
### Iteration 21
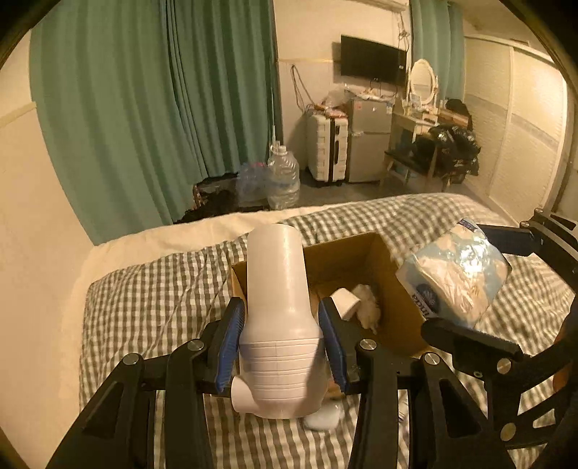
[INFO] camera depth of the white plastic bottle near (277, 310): 0.098 metres
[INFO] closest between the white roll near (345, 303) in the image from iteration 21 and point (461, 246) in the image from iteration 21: point (461, 246) in the image from iteration 21
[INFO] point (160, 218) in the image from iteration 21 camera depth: 1.223 metres

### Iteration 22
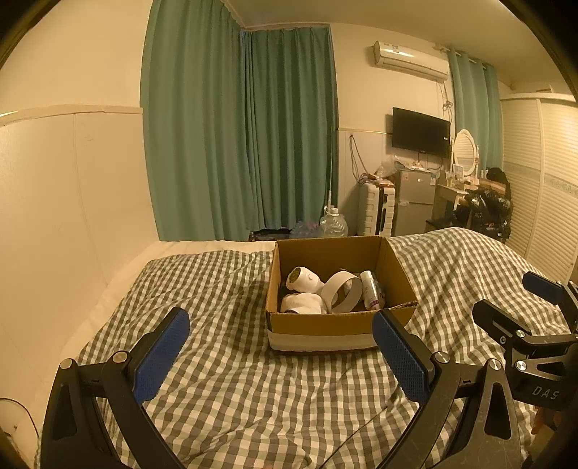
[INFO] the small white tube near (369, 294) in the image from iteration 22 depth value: 0.350 metres
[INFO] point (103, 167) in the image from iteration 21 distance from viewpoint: 0.685 metres
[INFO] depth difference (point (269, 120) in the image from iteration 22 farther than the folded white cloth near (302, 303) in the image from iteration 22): 1.691 metres
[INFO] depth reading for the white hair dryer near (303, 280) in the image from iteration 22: 0.368 metres
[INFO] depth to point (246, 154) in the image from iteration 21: 2.032 metres
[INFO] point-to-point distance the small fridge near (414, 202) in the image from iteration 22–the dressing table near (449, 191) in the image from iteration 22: 0.461 metres
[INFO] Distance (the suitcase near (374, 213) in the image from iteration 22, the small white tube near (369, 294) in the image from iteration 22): 1.659 metres
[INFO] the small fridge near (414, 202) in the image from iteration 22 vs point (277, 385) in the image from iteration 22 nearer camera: point (277, 385) in the image from iteration 22
